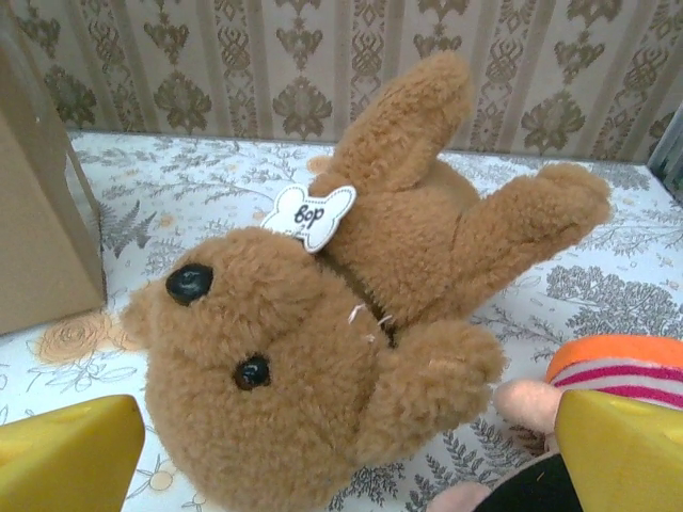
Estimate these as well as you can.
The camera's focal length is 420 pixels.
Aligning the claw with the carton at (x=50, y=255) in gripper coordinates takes 17.5 centimetres left and 3.2 centimetres down.
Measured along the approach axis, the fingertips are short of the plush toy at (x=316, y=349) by 5.9 centimetres.
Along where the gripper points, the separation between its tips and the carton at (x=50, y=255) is 15.5 centimetres.
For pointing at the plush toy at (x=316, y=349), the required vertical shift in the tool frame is down.
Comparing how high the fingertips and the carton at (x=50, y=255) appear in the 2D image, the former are lower.
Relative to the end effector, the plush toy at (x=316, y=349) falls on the left.
